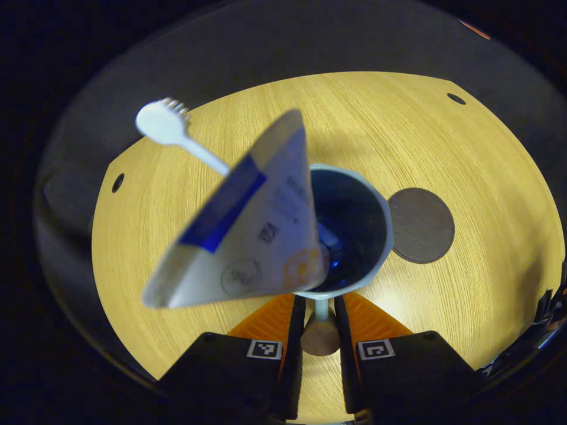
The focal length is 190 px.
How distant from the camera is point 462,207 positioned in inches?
7.73

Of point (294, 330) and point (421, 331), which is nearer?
point (294, 330)

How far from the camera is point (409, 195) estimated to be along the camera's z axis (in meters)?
0.224

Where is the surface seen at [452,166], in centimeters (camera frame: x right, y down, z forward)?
(28.8, -9.6, 22.1)

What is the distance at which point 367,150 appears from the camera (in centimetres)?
26.3

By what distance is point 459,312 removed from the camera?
0.143 metres

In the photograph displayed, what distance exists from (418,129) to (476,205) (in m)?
0.197

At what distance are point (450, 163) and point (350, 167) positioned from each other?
19.5cm

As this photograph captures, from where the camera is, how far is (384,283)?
19.3 centimetres

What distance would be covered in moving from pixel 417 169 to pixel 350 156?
0.111 metres

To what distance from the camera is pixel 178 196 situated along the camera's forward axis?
0.311 m

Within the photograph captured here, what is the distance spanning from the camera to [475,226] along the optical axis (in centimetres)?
17.9

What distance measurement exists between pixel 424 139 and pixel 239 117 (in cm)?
37.9

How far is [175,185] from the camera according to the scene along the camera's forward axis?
32.4 cm

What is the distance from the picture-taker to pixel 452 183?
8.38 inches

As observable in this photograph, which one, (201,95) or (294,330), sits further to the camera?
(201,95)

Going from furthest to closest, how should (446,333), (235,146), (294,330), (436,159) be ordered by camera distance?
(235,146)
(436,159)
(446,333)
(294,330)

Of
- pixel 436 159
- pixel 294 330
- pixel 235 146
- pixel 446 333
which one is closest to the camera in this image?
pixel 294 330

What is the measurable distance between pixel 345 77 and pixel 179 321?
70.0cm

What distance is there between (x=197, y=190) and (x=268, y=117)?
209 mm

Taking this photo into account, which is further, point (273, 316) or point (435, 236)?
point (435, 236)

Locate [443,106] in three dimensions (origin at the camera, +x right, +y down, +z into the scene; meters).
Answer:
(0.385, -0.321, 0.274)

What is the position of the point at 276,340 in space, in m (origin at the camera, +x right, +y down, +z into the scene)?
(-0.007, 0.073, 0.075)
